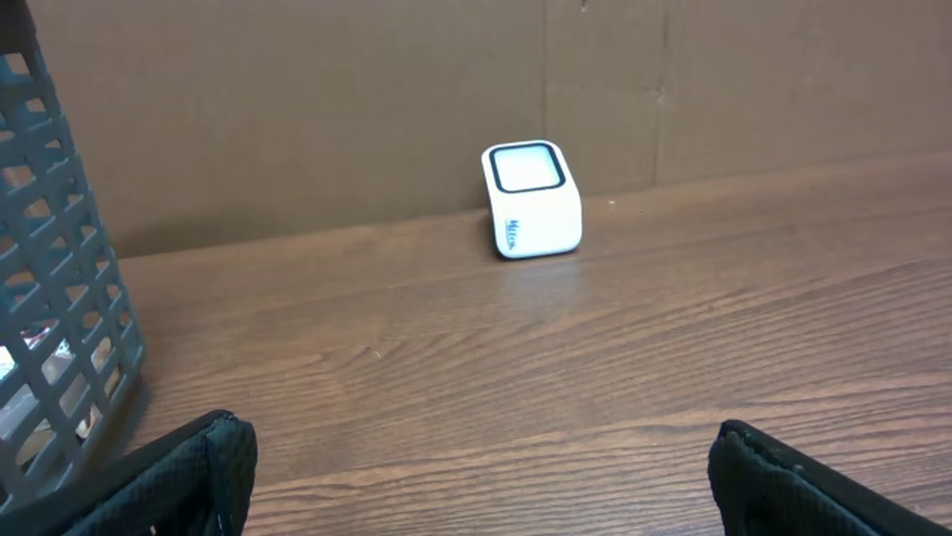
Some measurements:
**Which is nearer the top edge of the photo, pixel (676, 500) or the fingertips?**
The fingertips.

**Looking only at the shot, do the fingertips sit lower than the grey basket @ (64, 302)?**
Yes.

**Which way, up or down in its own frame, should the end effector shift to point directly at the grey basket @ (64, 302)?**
Down.

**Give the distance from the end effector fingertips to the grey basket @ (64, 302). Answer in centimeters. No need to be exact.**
28 centimetres.

